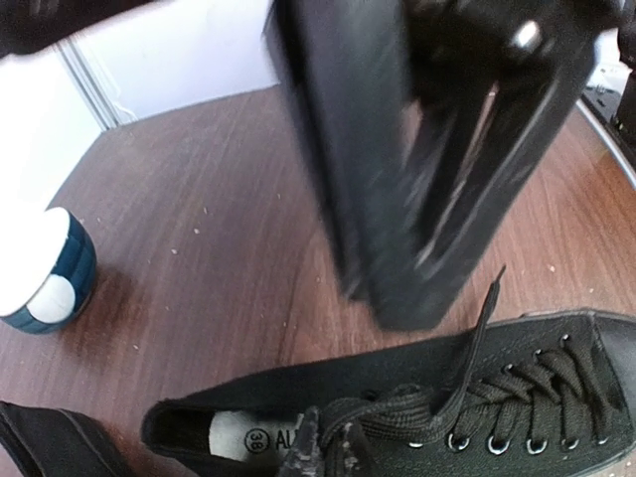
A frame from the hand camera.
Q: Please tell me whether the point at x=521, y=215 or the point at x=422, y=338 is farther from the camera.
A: the point at x=521, y=215
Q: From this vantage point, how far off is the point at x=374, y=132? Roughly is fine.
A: 5cm
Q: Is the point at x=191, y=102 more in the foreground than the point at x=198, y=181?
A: nope
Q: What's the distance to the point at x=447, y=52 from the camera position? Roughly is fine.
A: 6cm
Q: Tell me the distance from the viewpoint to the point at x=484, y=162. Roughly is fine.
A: 6cm
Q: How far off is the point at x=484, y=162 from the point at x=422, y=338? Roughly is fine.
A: 14cm
